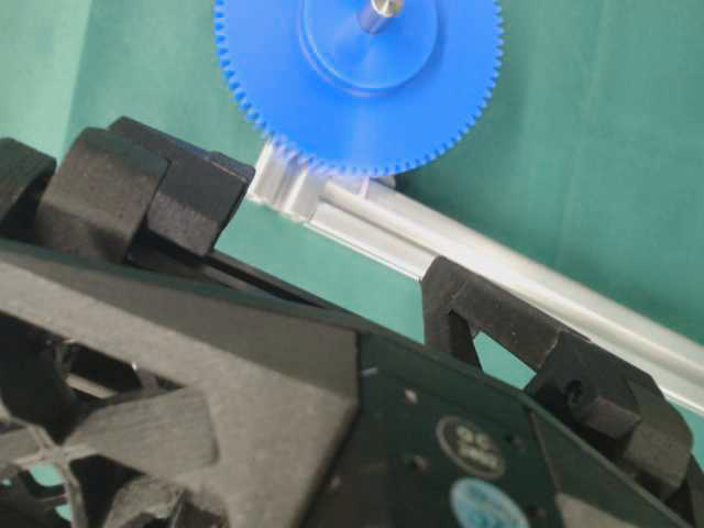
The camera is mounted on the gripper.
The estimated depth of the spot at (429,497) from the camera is 8.1 cm.
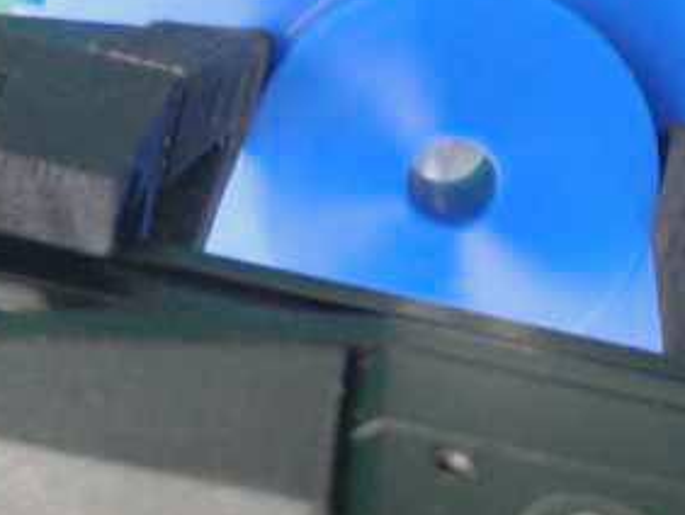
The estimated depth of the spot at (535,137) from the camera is 18.0 cm.
